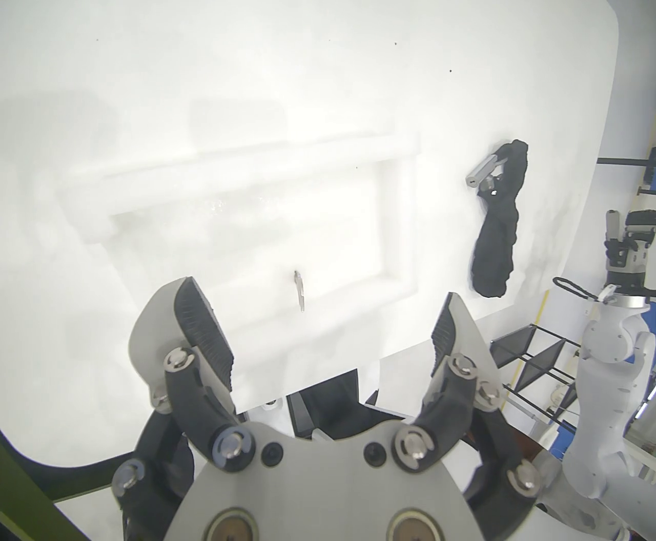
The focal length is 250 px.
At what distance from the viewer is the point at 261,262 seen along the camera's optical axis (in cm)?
21.6

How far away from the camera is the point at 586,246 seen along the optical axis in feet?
7.857

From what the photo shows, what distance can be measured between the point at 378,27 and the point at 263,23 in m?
0.106

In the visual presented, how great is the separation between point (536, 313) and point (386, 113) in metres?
2.952

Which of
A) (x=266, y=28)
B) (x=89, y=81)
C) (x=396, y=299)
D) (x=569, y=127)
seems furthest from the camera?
(x=569, y=127)

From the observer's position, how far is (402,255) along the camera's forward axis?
249 mm

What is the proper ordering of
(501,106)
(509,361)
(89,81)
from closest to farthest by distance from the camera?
(89,81) < (501,106) < (509,361)

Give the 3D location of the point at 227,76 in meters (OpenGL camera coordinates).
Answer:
(-0.070, 0.150, -0.171)

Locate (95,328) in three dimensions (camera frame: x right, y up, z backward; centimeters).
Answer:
(-17.4, -3.6, -17.8)

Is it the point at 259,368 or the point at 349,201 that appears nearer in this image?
the point at 349,201

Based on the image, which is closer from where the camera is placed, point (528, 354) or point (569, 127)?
point (569, 127)

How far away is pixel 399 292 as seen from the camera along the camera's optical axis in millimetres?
257

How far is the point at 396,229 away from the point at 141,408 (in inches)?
11.47

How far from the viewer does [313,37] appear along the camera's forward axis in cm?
18.6

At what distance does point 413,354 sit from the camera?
153.7 centimetres

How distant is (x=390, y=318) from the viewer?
13.30 inches

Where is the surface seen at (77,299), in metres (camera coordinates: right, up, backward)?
(-0.177, -0.014, -0.166)

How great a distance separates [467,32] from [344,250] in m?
0.278

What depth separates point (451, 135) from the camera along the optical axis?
0.282 metres

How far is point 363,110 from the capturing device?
0.225 m

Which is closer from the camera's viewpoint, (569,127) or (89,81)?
(89,81)

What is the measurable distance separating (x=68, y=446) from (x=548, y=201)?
2.482ft

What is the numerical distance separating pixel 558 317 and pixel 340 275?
11.100 feet
